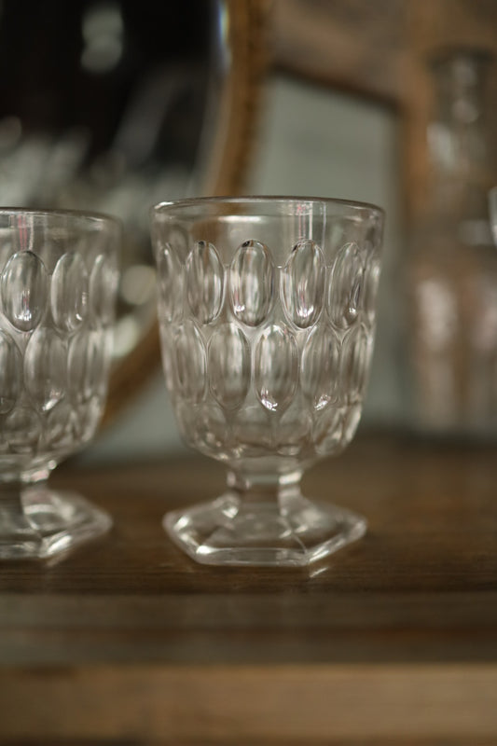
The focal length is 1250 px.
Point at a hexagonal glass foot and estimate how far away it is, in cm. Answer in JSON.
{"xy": [262, 530], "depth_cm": 44.4}
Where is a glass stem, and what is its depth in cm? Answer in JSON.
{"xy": [264, 488], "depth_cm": 45.8}
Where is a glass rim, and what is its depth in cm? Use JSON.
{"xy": [262, 200], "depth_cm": 42.2}
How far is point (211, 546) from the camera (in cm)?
43.2
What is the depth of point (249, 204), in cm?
42.5
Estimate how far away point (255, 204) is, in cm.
42.5
